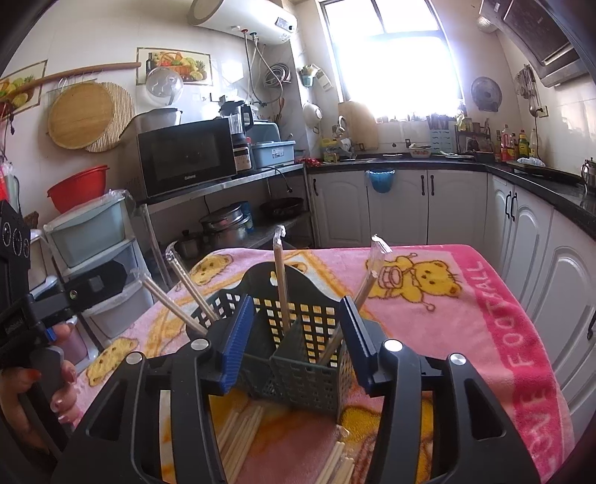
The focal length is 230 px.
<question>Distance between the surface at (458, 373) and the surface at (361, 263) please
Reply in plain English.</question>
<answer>The actual distance between the surface at (458, 373) and the surface at (361, 263) is close to 49 centimetres.</answer>
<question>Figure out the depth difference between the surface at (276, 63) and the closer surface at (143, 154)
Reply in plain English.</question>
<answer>From the viewpoint, the surface at (276, 63) is farther than the surface at (143, 154) by approximately 87 centimetres.</answer>
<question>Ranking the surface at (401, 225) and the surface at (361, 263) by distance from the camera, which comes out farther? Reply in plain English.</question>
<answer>Measured from the camera, the farther of the surface at (401, 225) and the surface at (361, 263) is the surface at (401, 225).</answer>
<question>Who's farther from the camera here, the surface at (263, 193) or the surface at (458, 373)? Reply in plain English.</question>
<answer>Given the surface at (263, 193) and the surface at (458, 373), the farther one from the lens is the surface at (263, 193).</answer>
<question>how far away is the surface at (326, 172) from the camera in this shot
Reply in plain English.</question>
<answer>Relative to the camera, the surface at (326, 172) sits at a depth of 155 centimetres.</answer>
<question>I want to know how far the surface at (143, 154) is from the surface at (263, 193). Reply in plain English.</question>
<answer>The 3D distance between the surface at (143, 154) and the surface at (263, 193) comes to 116 centimetres.</answer>
